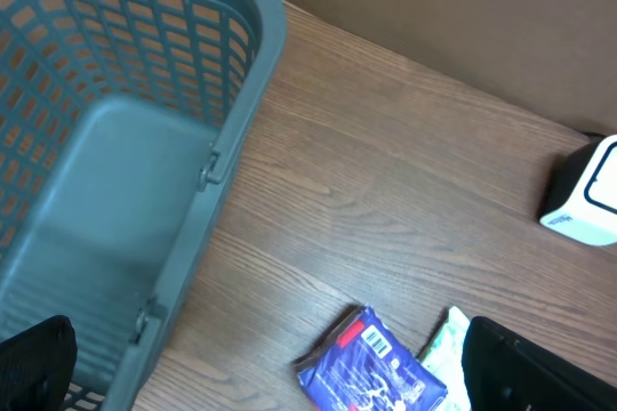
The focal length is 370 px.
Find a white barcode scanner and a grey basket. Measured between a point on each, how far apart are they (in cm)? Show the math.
White barcode scanner: at (585, 209), depth ≈ 46.6 cm
Grey basket: at (77, 103), depth ≈ 50.1 cm
Offset in the image plane ≈ 67.7 cm
Depth offset = 50.1 - 46.6 = 3.5 cm
Total distance = √(offset in the image plane² + depth offset²) = √(67.7² + 3.5²) = 67.8 cm
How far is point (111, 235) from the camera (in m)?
0.495
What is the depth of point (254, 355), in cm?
47.8
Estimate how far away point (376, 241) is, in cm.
51.6
